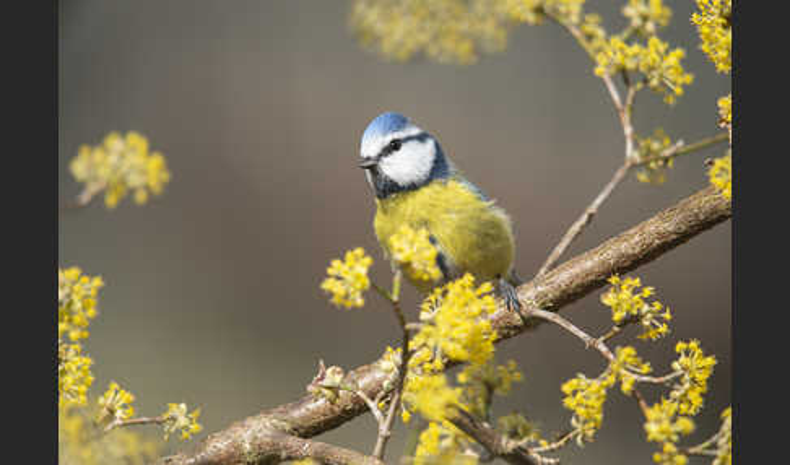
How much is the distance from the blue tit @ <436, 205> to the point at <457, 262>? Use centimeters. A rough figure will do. 2
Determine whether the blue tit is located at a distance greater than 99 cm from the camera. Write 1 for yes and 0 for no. 0
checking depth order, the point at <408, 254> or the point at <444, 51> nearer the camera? point at <408, 254>
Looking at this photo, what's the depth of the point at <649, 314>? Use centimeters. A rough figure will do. 29
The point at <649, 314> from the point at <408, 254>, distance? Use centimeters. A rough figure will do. 7
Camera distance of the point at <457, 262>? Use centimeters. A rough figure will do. 42
